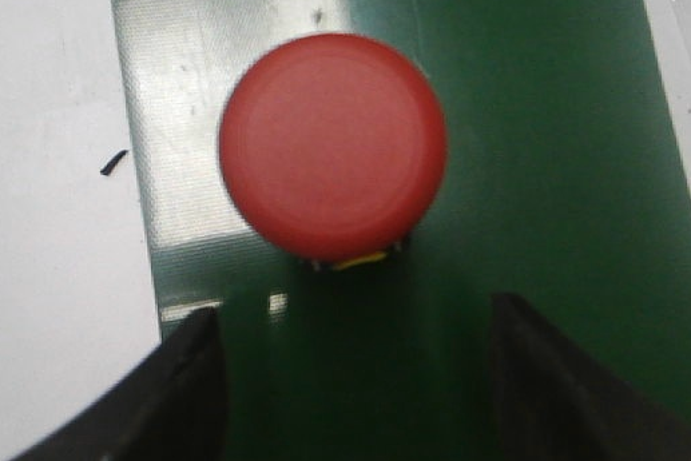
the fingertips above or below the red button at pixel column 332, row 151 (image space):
below
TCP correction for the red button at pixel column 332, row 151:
0.6 centimetres left, 4.0 centimetres up
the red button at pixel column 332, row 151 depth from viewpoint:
9.6 centimetres
